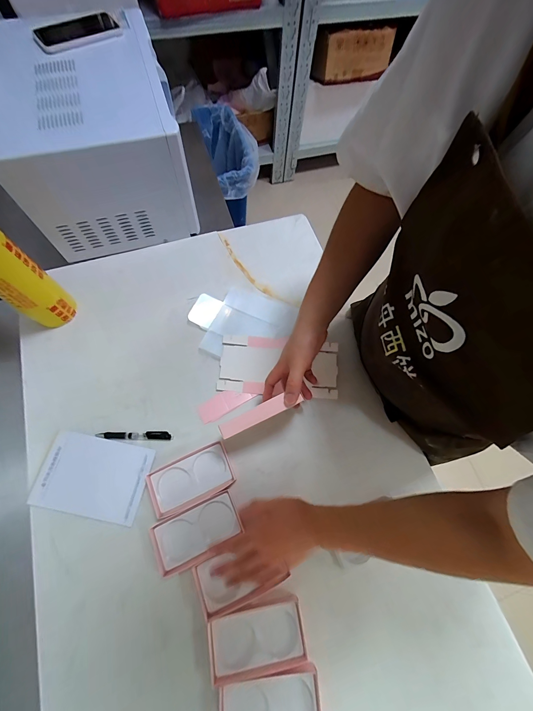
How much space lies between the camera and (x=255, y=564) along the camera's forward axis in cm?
42.5

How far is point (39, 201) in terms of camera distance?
0.55 m

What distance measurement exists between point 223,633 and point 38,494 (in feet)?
1.27

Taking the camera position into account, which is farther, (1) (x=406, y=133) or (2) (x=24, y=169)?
(2) (x=24, y=169)

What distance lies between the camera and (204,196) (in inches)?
58.31

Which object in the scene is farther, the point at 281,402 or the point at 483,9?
the point at 281,402

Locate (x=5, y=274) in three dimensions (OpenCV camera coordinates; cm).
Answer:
(-42.8, -13.3, 47.9)

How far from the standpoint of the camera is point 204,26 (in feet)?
3.60

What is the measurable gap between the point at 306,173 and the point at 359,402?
1.77m

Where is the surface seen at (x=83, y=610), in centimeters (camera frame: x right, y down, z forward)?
(-28.6, 39.9, 45.7)

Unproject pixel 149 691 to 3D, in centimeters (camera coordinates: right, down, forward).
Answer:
(-17.3, 49.5, 43.1)

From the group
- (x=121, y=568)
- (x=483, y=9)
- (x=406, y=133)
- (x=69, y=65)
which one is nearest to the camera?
(x=483, y=9)

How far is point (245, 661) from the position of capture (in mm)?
441

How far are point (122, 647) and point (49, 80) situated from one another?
977mm

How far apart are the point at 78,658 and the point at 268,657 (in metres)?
0.28

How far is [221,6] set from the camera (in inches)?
41.94

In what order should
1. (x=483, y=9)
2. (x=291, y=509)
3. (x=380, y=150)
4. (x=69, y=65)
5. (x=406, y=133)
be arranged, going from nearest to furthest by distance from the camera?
(x=483, y=9), (x=406, y=133), (x=380, y=150), (x=291, y=509), (x=69, y=65)

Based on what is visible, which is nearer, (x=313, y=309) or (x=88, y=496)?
(x=313, y=309)

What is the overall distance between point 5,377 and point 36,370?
0.602 feet

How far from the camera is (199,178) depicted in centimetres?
142.2

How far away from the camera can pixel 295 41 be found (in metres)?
1.25

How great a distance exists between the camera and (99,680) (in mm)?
424

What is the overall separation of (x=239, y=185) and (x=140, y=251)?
0.72 meters
